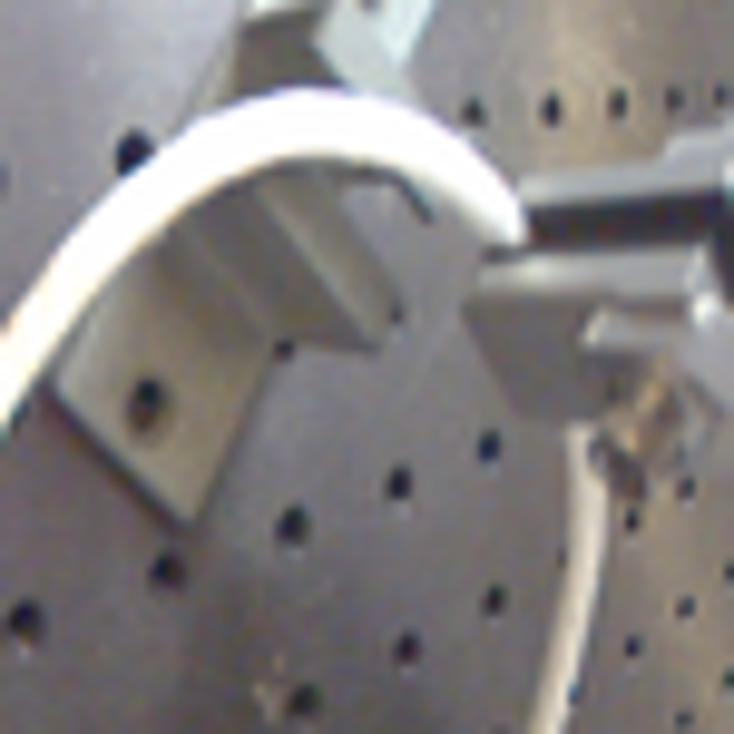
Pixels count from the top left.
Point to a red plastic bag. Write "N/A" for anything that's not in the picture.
N/A
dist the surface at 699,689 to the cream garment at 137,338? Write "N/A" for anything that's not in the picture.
N/A
How far from the camera would you say the silver fixture at 288,239 is? Write "N/A" for anything that's not in the picture.
Around 13.3 cm
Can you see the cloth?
No
